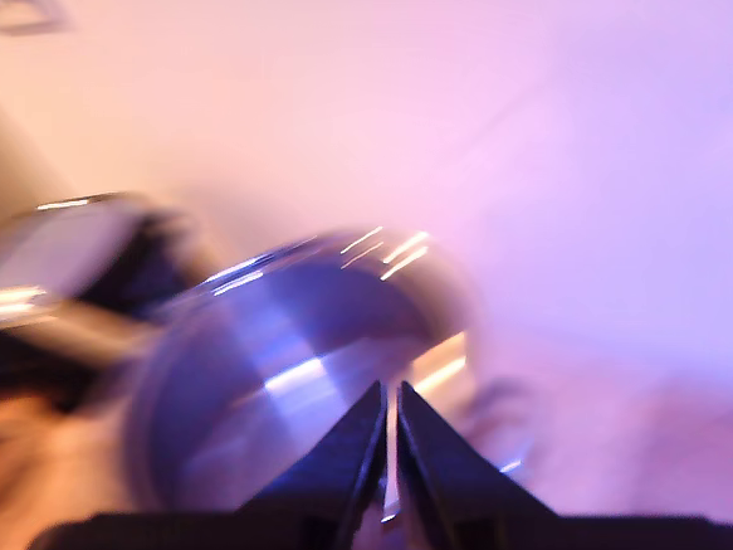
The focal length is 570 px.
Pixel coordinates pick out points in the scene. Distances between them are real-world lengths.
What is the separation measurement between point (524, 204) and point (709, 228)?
0.144 metres

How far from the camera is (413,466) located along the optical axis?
9.8 centimetres

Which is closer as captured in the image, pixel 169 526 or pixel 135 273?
pixel 169 526

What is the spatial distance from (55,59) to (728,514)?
80.5 centimetres

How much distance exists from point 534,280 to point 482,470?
1.620 ft

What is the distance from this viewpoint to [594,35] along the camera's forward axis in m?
0.377

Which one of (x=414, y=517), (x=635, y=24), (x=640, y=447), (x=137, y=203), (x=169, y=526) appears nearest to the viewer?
(x=169, y=526)

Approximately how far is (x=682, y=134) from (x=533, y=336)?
0.818ft

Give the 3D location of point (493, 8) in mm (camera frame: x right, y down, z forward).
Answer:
(87, -184, 394)

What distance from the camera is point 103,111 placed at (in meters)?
0.690

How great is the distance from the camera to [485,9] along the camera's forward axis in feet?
1.304

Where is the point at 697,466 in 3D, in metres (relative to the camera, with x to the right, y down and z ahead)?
(0.281, 0.163, 0.481)

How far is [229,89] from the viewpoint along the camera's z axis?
56.8cm

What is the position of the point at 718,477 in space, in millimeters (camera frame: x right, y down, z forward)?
(293, 169, 471)

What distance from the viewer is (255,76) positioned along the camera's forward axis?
54.0cm

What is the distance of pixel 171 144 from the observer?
67.3cm

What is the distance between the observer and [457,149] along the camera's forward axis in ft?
1.629

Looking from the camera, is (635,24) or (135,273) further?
(135,273)

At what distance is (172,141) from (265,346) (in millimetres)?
317

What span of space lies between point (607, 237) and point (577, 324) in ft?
0.385

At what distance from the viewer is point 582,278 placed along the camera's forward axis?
53.2 cm

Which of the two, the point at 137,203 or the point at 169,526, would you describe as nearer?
the point at 169,526

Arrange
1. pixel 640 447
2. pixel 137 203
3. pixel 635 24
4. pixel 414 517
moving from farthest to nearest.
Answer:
pixel 137 203 → pixel 640 447 → pixel 635 24 → pixel 414 517
